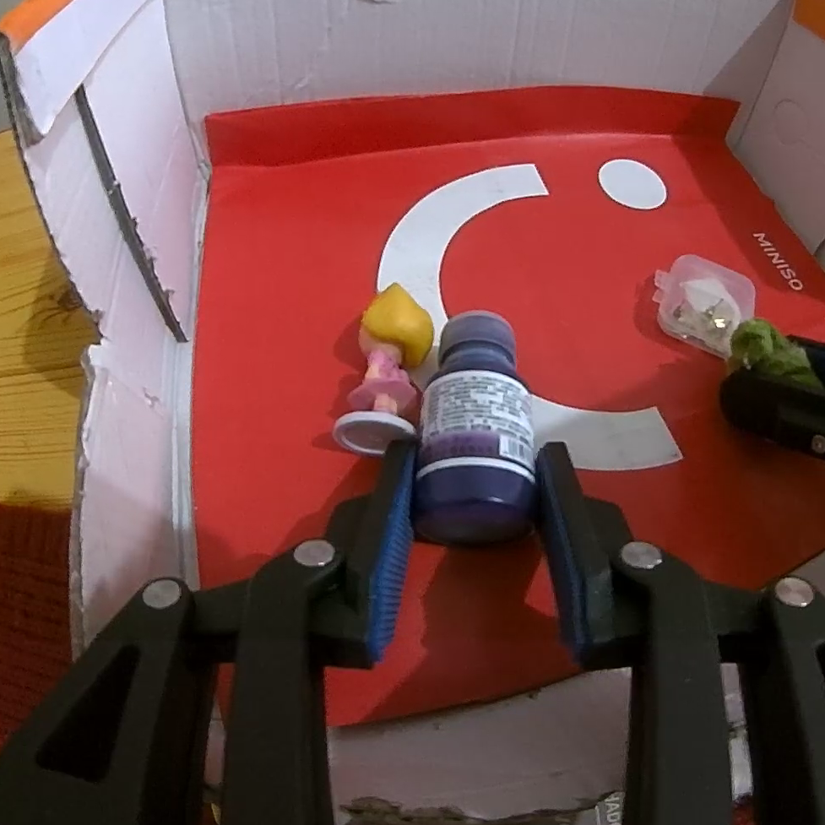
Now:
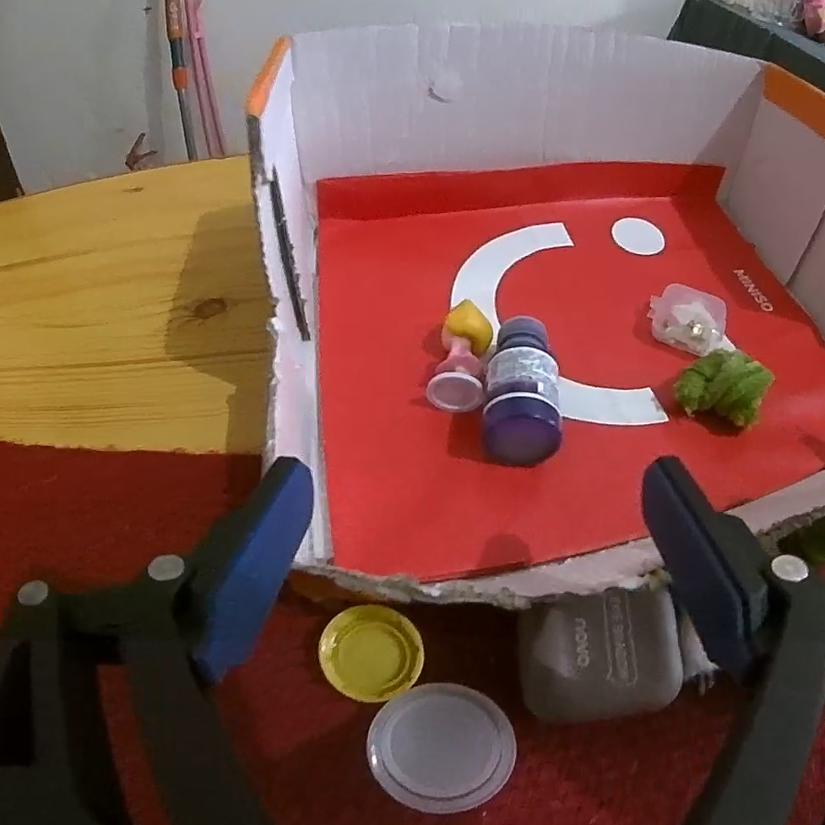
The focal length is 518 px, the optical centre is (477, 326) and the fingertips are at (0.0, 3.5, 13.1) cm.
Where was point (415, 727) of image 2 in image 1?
out of view
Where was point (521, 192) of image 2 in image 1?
[481, 123]
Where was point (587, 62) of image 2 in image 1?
out of view
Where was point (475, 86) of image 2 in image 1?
out of view
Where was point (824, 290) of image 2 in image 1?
out of view
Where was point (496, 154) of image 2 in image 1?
[448, 74]
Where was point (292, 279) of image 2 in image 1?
[145, 266]
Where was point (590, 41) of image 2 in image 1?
out of view
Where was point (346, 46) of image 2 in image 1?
out of view
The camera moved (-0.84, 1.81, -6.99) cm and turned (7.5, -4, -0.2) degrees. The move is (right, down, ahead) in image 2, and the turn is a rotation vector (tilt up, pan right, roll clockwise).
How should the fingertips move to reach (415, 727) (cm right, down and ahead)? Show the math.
In image 1: out of view, so can't triangulate
Depth ≈ 11.4 cm
Right of the camera ≈ -1.8 cm
Down from the camera ≈ 11.4 cm
From the fingertips = (right, down, depth) - fingertips = (-1.8, 11.4, 11.4) - (0.0, 3.5, 13.1) = (-1.8, 7.9, -1.7) cm
Would the fingertips close on that exact spot? no
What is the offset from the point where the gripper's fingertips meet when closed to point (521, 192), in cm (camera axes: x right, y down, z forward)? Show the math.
In image 1: (481, 123)
Lens distortion: small
Without the rotation = (481, 123) rotated by (-7.5, 4, 0.2) degrees = (517, 197)
Shift in y = 197 - 192 = 5 px, too small to triangulate
Depth ≈ 29.2 cm
Right of the camera ≈ 2.5 cm
Down from the camera ≈ -7.8 cm
From the fingertips = (right, down, depth) - fingertips = (2.5, -7.8, 29.2) - (0.0, 3.5, 13.1) = (2.5, -11.3, 16.1) cm
Would the fingertips close on that exact spot? no
